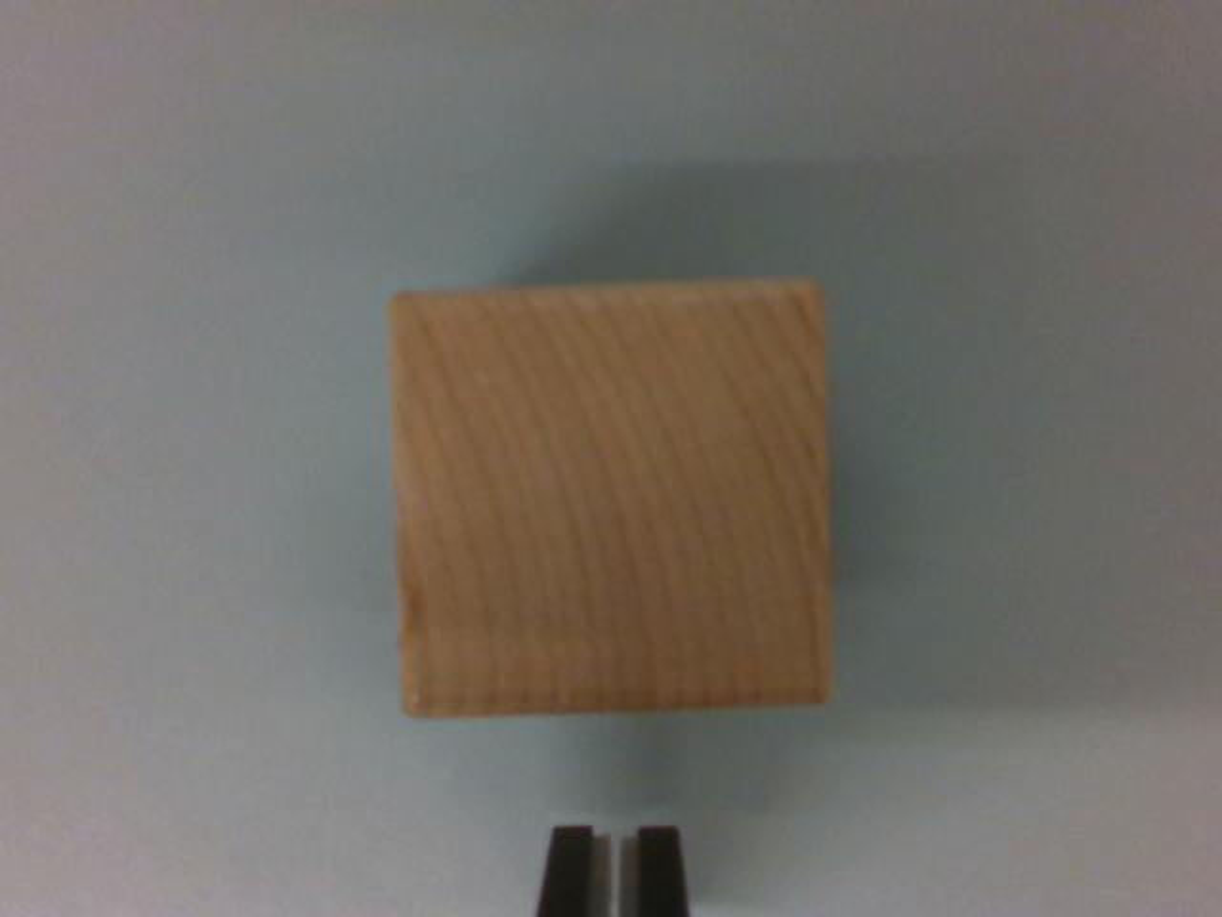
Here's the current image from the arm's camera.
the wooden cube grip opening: 4 cm
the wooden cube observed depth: 12 cm
